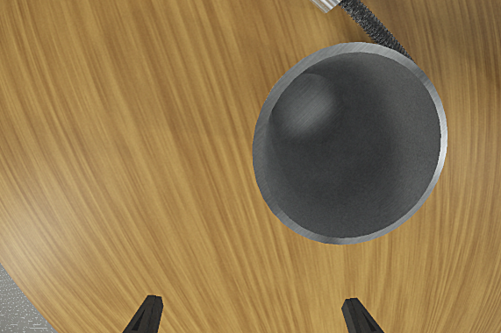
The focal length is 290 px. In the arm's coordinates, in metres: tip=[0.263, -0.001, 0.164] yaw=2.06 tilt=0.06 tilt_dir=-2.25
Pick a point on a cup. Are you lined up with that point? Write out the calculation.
Cup: pixel (349, 143)
Spot straight below the gripper: (250, 188)
Gap right in the picture ≈ 0.050 m
Gap up in the picture ≈ 0.041 m
Picture right, in the arm's axes = (cos(yaw), sin(yaw)) = (cos(2.06), sin(2.06)) = (-0.470, 0.883)
Picture up, in the arm's axes = (-sin(yaw), cos(yaw)) = (-0.883, -0.470)
Move = gap right × picture right + gap up × picture up = 0.050 × (-0.470, 0.883) + 0.041 × (-0.883, -0.470) = (-0.060, 0.025) m
Goal = tip + move = (0.263, -0.001) + (-0.060, 0.025) = (0.203, 0.024) m
Length of the move = √((-0.060)² + 0.025²) = 0.065 m
Lined up (within 0.02 m)? 0.065 ≥ 0.02, so no
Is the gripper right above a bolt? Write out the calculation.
Bolt: pixel (354, 8)
Spot straight below the gripper: (250, 188)
Gap right in the picture ≈ 0.046 m
Gap up in the picture ≈ 0.115 m
Picture right, in the arm's axes = (cos(yaw), sin(yaw)) = (cos(2.06), sin(2.06)) = (-0.470, 0.883)
Picture up, in the arm's axes = (-sin(yaw), cos(yaw)) = (-0.883, -0.470)
Move = gap right × picture right + gap up × picture up = 0.046 × (-0.470, 0.883) + 0.115 × (-0.883, -0.470) = (-0.123, -0.013) m
Goal = tip + move = (0.263, -0.001) + (-0.123, -0.013) = (0.140, -0.014) m
Length of the move = √((-0.123)² + (-0.013)²) = 0.124 m
Lined up (within 0.02 m)? 0.124 ≥ 0.02, so no
